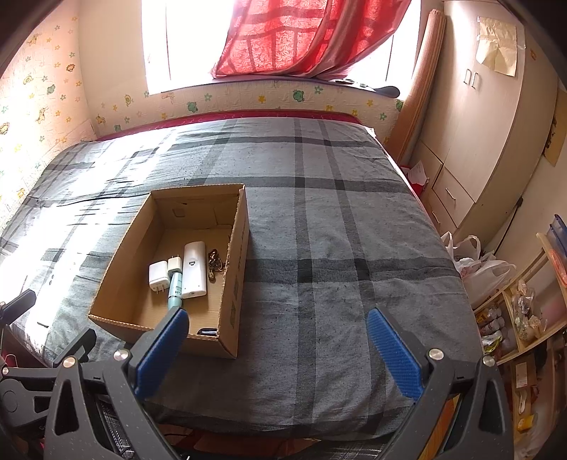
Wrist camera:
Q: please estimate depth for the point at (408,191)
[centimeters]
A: 58.2 cm
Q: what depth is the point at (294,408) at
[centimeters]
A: 24.8 cm
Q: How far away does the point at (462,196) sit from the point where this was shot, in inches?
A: 33.0 in
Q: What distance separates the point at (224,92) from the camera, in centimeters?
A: 110.3 cm
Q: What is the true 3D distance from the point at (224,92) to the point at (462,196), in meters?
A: 1.532 m
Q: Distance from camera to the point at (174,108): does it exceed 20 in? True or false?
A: true
